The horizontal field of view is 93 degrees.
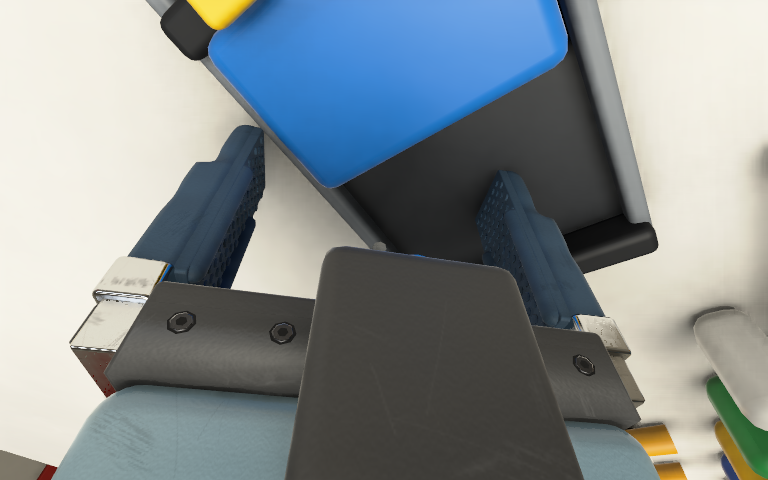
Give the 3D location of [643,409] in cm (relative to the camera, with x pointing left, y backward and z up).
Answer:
(-21.3, -30.1, -13.9)

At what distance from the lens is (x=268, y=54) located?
104 mm

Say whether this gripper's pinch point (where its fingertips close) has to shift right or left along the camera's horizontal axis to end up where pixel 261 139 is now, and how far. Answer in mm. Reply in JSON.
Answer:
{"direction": "left", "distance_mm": 44}

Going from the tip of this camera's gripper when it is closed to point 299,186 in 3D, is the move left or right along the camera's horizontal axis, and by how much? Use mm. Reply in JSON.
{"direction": "left", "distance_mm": 39}

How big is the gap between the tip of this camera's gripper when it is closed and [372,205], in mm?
19

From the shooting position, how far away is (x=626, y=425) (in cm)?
7.0

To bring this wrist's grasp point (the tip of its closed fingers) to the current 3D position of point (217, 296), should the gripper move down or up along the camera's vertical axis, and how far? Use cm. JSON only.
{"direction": "down", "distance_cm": 3.7}

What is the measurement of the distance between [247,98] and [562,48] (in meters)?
0.092

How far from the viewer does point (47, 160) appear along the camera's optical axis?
0.583 feet

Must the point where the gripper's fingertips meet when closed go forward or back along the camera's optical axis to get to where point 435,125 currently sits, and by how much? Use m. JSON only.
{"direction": "back", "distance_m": 0.042}

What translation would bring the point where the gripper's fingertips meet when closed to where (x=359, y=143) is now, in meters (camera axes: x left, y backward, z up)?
(0.006, 0.036, 0.005)

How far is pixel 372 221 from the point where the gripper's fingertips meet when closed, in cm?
2.5

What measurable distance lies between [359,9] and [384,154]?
0.138 ft

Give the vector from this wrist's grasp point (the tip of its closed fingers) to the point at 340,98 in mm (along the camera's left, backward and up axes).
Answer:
(11, 46, 16)

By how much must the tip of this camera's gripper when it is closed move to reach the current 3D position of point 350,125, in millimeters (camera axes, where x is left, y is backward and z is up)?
(9, 40, 10)

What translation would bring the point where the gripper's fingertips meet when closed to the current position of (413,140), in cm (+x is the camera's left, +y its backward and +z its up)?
(-1.1, 3.7, 0.6)

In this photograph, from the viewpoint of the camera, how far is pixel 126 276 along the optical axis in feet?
0.261

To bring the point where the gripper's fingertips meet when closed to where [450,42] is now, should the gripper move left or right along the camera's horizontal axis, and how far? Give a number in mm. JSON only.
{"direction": "right", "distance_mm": 20}

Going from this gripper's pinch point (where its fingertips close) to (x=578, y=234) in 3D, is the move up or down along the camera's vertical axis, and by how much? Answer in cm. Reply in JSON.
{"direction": "down", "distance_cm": 2.4}

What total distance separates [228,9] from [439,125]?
6.4 centimetres
